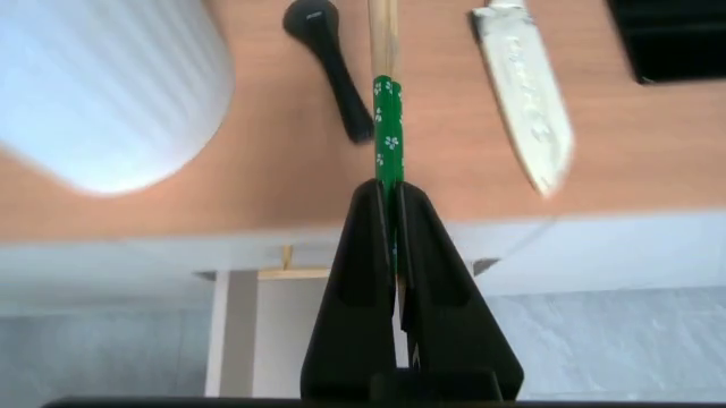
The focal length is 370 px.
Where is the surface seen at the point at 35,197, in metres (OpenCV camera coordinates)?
(-0.231, -0.003, 0.262)

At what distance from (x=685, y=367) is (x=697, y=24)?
0.929m

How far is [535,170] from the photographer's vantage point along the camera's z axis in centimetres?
25.2

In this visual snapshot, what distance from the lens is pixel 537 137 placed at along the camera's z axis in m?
0.259

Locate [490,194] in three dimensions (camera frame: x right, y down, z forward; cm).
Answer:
(8.8, -0.6, 25.2)

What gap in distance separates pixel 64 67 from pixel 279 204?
0.442ft

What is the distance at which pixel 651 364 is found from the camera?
2.882 feet

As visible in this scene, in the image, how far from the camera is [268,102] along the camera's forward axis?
0.924 ft

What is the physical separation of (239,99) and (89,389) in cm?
103.1

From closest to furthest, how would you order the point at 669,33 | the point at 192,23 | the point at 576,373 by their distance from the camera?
the point at 192,23
the point at 669,33
the point at 576,373

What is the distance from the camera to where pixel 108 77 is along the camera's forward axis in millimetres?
170

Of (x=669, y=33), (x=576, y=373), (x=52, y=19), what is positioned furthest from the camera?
(x=576, y=373)

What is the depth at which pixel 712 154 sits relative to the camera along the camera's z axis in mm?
262

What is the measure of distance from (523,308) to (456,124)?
2.590ft

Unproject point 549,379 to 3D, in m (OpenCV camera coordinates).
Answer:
(0.444, 0.416, 0.866)

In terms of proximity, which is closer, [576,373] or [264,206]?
[264,206]

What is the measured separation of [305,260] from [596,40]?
12.67 inches

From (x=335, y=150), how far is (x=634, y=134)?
21.9 centimetres

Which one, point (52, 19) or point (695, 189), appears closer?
point (52, 19)

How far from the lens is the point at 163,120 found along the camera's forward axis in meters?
0.219

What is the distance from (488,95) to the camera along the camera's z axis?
28.3cm

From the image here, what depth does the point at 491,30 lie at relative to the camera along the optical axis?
293 mm

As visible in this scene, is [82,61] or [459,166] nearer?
[82,61]
